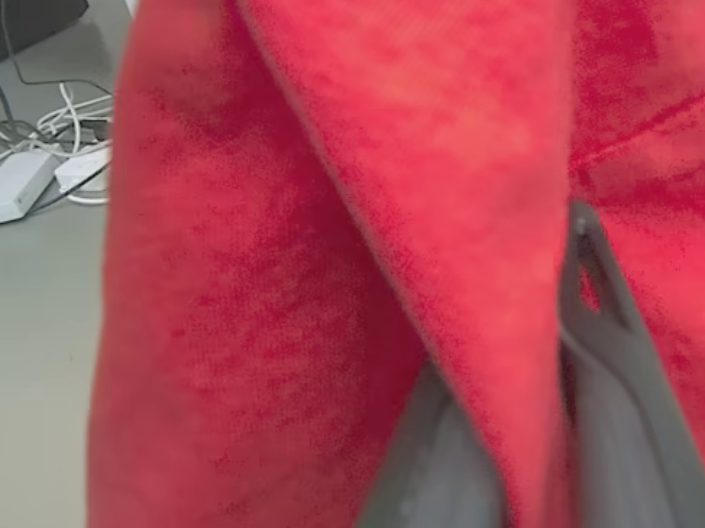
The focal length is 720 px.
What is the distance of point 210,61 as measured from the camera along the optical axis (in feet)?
0.250

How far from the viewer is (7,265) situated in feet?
3.763

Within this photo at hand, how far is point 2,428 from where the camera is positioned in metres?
0.878

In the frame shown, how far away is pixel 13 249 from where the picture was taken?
117.6 centimetres

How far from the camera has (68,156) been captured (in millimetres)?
1325

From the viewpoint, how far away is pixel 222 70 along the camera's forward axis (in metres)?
0.077

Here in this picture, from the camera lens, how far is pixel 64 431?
2.781 feet
